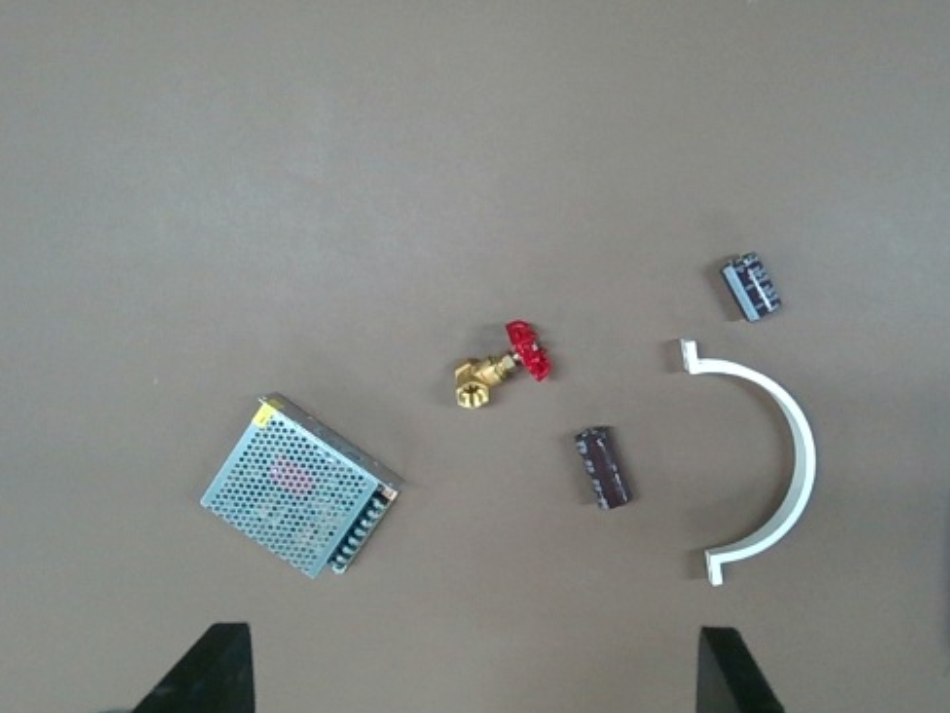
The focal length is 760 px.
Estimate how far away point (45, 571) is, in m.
0.65
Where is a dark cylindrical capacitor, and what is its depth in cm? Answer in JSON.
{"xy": [596, 447], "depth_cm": 59.7}
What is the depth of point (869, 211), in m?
0.59
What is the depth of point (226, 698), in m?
0.14
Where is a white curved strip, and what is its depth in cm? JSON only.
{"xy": [773, 530], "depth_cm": 59.8}
